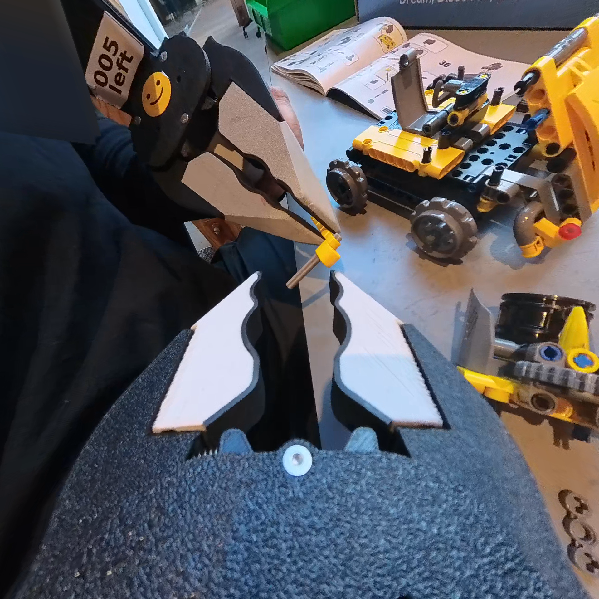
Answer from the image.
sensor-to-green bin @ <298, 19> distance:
42 centimetres
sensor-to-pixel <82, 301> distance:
14 centimetres
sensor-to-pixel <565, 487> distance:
10 centimetres
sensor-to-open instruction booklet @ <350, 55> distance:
32 centimetres
